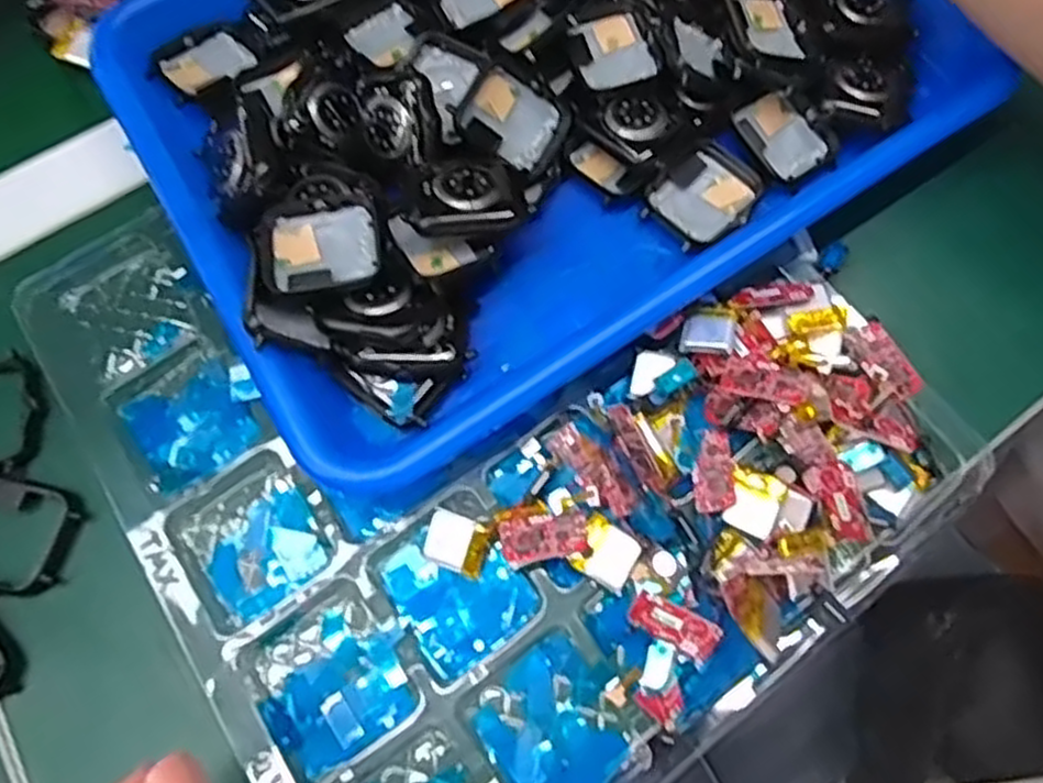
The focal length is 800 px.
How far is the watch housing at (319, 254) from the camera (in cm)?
28.7
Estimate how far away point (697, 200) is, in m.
0.315
